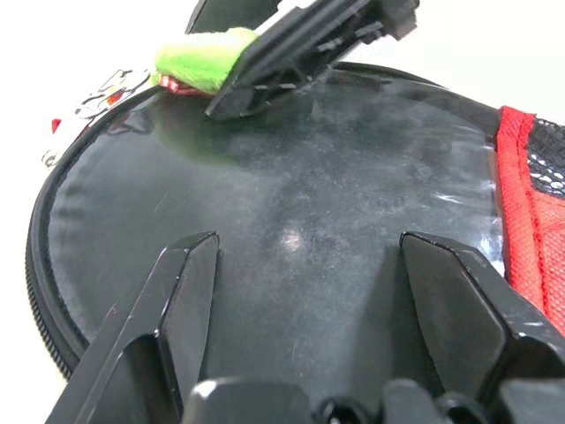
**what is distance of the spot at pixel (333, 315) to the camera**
10.2 cm

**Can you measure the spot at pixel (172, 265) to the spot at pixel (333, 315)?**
5.0 cm

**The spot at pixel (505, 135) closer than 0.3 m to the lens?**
yes

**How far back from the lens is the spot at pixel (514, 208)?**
11.7 cm

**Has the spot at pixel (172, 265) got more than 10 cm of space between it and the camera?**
no

